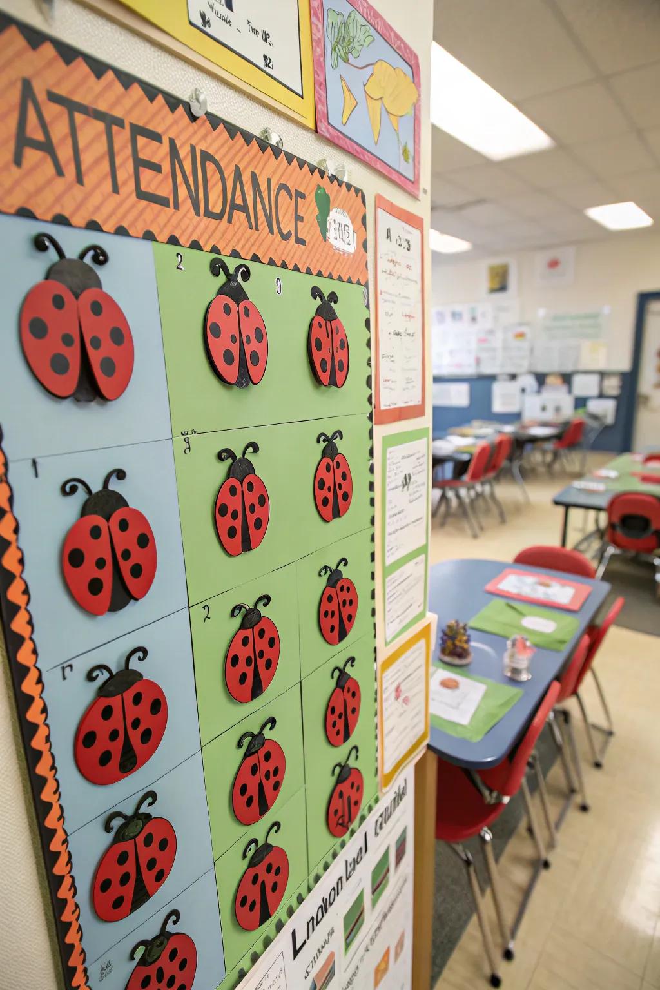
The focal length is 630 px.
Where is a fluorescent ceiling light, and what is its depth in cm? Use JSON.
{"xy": [479, 112], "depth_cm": 314.3}
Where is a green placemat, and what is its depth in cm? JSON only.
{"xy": [514, 624], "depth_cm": 191.9}
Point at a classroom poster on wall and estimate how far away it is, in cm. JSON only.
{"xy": [397, 315], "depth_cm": 95.9}
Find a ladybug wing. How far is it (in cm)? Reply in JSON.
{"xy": [51, 337], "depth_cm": 55.0}
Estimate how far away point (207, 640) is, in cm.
69.9
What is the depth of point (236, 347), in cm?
68.6
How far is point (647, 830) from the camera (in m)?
1.98
